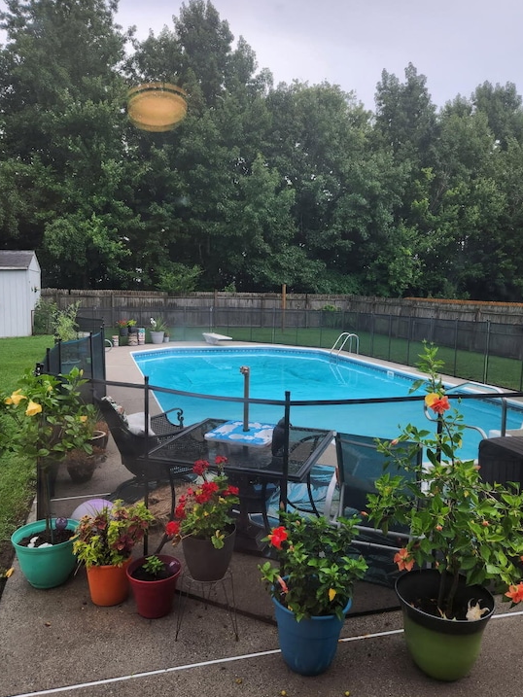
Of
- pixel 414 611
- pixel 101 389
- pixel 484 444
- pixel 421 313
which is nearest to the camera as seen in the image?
pixel 414 611

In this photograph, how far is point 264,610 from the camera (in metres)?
2.65

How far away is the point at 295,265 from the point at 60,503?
22.1 m

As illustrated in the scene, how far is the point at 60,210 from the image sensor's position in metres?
22.5

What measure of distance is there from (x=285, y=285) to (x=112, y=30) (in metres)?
15.5

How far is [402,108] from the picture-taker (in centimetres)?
2939

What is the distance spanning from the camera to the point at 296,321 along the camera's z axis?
72.3ft

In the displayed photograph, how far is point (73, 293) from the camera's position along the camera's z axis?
1982 centimetres

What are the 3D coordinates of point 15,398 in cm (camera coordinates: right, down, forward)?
(-136, 27, 275)

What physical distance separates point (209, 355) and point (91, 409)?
13786 mm

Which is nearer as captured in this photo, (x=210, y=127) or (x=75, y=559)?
(x=75, y=559)

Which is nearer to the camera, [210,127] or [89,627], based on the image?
[89,627]

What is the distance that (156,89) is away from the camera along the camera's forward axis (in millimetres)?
25561

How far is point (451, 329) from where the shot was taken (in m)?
13.6

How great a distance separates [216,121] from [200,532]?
2469 centimetres

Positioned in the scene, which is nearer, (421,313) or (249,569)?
(249,569)

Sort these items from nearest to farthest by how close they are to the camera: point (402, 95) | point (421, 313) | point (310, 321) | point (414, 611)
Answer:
point (414, 611)
point (421, 313)
point (310, 321)
point (402, 95)

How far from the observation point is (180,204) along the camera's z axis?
24.4 meters

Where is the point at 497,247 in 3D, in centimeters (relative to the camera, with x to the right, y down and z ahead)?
(1164, -498, 2509)

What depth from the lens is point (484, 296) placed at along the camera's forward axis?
27.1 meters

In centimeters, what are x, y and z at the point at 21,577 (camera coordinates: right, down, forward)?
(-144, 138, 298)

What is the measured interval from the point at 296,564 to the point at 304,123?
2712cm

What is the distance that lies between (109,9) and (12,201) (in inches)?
484
